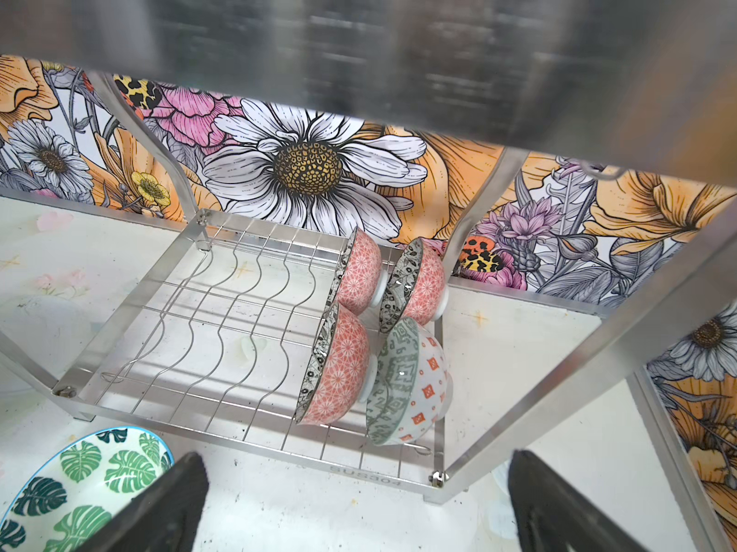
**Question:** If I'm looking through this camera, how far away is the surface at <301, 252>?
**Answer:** 46.3 cm

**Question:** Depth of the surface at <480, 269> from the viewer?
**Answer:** 54.5 cm

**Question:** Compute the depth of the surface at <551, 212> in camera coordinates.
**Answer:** 45.7 cm

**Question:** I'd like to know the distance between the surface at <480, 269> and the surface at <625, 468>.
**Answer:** 30.5 cm

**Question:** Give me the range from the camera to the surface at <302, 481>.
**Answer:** 30.7 cm

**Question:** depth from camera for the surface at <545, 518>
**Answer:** 7.4 cm

